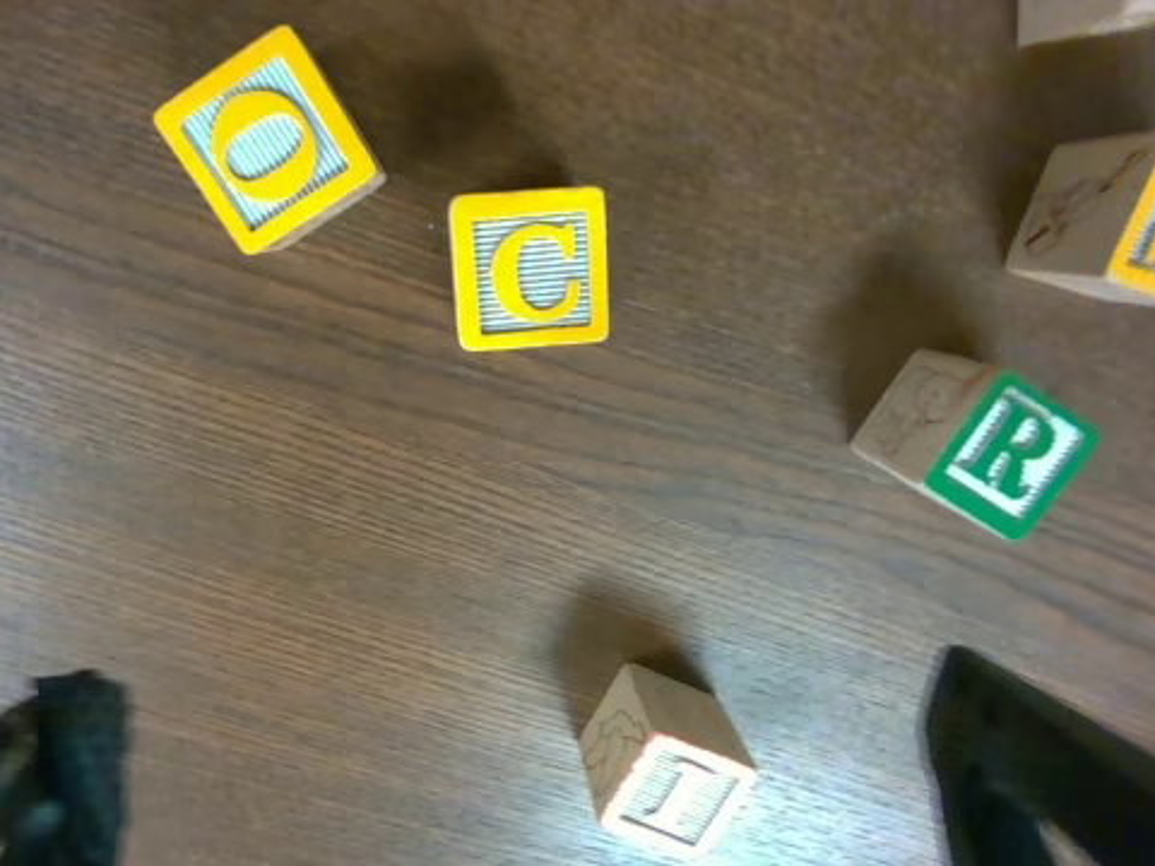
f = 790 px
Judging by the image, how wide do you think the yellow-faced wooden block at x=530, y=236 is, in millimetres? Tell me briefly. About 30 mm across.
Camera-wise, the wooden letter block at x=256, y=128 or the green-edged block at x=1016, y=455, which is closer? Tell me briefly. Closer: the wooden letter block
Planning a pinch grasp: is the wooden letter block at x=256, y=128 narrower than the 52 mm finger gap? Yes
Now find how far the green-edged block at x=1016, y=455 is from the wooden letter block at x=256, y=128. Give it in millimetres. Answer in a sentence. The distance is about 171 mm.
